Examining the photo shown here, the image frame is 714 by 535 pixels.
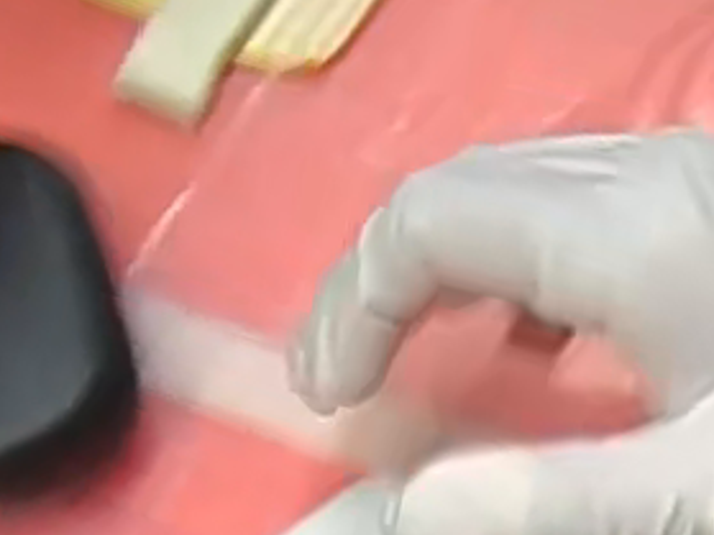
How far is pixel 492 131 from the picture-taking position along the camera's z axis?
0.399 metres

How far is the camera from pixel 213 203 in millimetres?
387

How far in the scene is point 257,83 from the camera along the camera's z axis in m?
0.404

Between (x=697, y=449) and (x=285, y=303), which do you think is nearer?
(x=697, y=449)

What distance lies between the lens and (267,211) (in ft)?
1.263

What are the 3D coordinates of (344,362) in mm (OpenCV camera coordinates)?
(-2, 17, 283)

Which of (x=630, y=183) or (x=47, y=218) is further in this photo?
(x=47, y=218)

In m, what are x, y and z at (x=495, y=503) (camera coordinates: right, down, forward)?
(0.022, 0.037, 0.250)

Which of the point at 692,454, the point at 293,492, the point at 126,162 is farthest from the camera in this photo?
the point at 126,162

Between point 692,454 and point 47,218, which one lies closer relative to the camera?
point 692,454

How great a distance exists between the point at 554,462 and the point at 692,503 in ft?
0.075

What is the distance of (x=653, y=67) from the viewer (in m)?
0.406

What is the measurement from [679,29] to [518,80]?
0.045 metres

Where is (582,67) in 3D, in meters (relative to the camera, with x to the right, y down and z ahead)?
(0.057, -0.051, 0.407)

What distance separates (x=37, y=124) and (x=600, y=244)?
18.7cm

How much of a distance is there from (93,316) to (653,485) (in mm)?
139

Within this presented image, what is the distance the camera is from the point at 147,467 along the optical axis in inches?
13.72

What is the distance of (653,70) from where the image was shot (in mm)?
405

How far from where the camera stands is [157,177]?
0.391 metres

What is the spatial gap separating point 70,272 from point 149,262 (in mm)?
35

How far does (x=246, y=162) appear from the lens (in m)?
0.394

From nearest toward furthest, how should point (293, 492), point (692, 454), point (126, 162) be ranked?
point (692, 454) < point (293, 492) < point (126, 162)

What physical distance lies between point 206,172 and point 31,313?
0.240 feet
